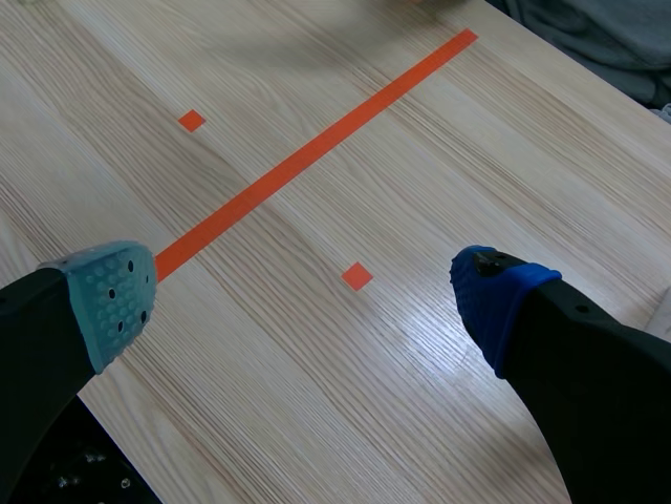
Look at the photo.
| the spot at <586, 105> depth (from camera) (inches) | 18.0 |
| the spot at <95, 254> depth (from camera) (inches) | 3.7 |
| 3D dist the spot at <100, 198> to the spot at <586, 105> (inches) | 20.0 |
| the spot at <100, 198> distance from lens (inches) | 13.6 |
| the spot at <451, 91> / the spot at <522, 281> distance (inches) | 15.9 |
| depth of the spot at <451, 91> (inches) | 17.4 |
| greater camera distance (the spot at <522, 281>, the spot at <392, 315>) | spot at <392, 315> |
